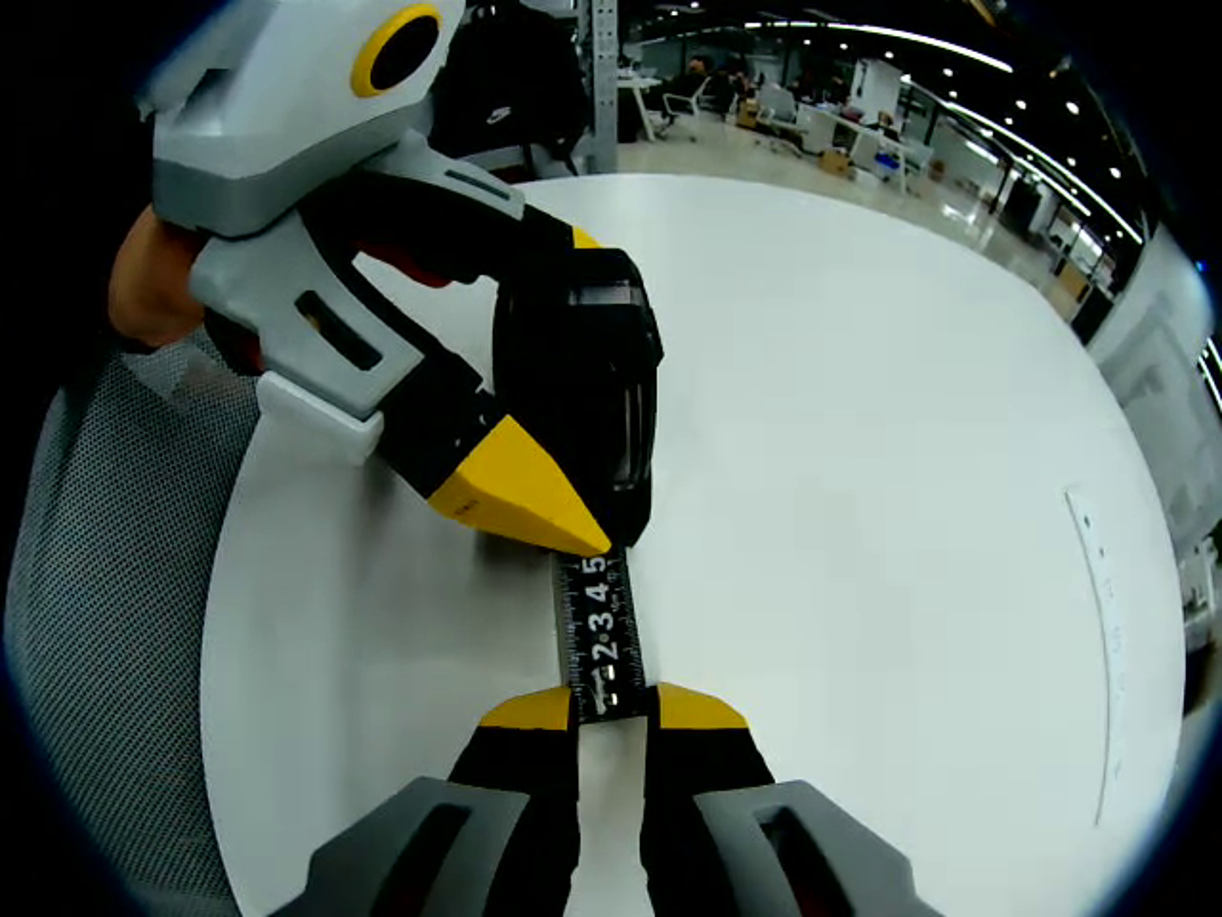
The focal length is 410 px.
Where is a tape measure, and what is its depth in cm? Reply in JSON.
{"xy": [596, 619], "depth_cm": 11.6}
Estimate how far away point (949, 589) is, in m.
0.131
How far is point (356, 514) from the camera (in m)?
0.150
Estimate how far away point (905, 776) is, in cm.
9.7
